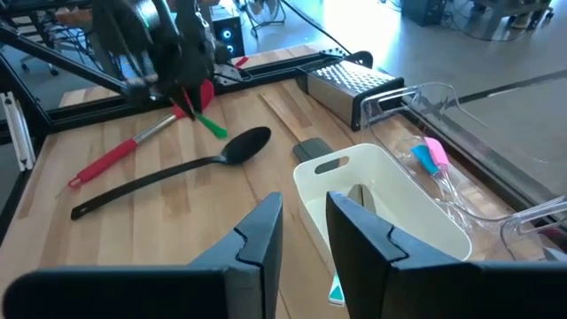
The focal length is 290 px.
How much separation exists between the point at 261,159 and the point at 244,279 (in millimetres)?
482

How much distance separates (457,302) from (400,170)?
36.4 centimetres

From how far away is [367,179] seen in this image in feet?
1.48

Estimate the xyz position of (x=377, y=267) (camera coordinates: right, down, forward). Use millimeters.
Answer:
(21, 24, 63)

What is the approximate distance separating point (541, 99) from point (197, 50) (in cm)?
264.2

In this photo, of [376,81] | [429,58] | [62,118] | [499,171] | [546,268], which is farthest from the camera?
[429,58]

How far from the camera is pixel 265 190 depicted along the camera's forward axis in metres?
0.47

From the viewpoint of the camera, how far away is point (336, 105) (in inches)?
23.19

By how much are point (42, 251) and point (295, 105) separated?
508 mm

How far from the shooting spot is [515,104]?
6.771ft

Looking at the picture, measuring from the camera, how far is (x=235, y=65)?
0.77m

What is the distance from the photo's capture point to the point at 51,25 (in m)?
1.40

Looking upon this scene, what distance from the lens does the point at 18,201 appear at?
479mm

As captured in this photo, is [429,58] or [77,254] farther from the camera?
[429,58]

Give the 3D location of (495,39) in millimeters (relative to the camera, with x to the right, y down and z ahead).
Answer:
(2140, -1175, 2859)

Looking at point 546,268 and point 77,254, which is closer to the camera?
point 546,268

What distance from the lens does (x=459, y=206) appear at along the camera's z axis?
16.75 inches

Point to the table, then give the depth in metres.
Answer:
(199, 208), 0.451 metres
